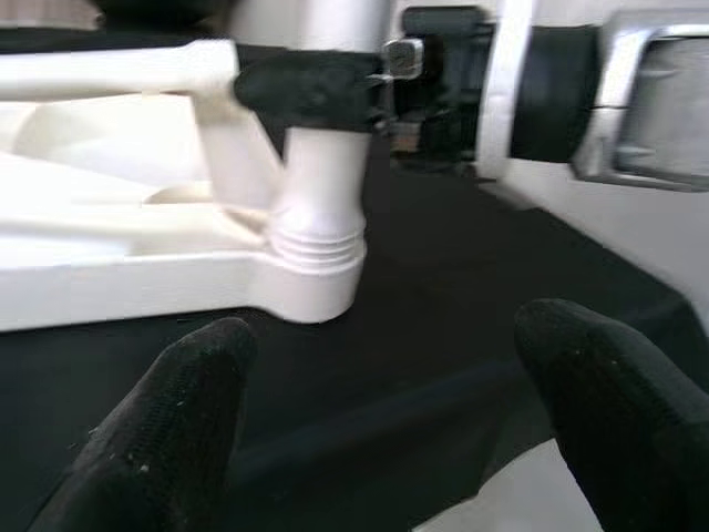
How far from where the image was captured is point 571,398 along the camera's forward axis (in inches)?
3.11

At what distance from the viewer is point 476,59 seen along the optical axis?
0.502ft

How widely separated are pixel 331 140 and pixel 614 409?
149 mm

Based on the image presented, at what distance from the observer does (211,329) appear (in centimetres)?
9.2

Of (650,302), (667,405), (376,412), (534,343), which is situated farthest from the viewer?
(650,302)

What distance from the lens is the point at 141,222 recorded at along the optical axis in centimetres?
22.2

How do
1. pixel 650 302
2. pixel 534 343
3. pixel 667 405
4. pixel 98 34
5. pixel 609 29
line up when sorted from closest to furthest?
pixel 667 405 < pixel 534 343 < pixel 609 29 < pixel 650 302 < pixel 98 34

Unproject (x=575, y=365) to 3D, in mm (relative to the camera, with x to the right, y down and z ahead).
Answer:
(35, 16, 77)

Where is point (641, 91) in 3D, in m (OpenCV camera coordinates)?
(0.086, -0.055, 0.144)

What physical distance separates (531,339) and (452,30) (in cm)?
11.3

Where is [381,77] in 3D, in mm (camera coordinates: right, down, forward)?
(5, -66, 161)

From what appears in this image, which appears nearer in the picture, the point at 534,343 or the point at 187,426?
the point at 187,426

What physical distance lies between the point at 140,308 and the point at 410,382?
13.1 cm

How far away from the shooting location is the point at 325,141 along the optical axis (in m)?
0.189

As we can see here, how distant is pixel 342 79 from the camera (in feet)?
0.542

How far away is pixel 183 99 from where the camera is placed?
0.373 metres

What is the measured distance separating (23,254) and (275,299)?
108mm

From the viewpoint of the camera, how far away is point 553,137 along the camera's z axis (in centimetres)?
15.9

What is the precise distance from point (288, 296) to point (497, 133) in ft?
0.413

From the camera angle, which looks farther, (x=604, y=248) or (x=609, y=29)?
(x=604, y=248)

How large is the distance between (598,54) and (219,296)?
0.182 meters

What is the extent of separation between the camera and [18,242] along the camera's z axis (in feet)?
0.627

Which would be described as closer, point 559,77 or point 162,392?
point 162,392
